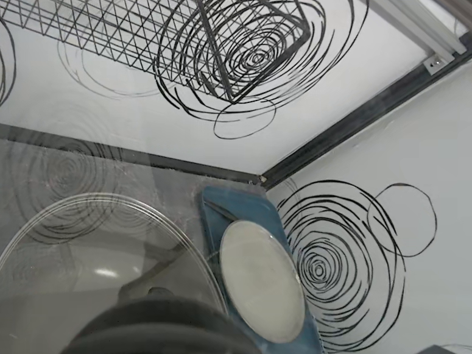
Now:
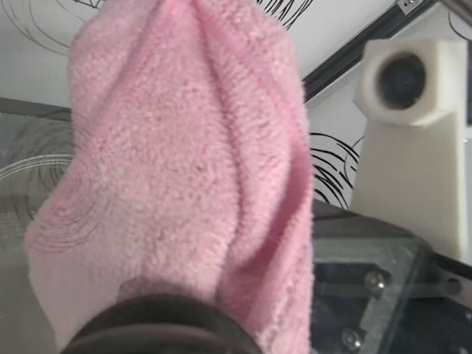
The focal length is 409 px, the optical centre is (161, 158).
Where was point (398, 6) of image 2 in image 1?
[423, 66]
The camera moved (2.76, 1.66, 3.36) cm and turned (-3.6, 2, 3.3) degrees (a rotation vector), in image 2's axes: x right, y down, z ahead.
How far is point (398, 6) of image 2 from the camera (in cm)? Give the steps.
In image 1: (423, 66)
Lens distortion: small, but non-square pixels can throw off triangulation
Estimated depth: about 68.4 cm
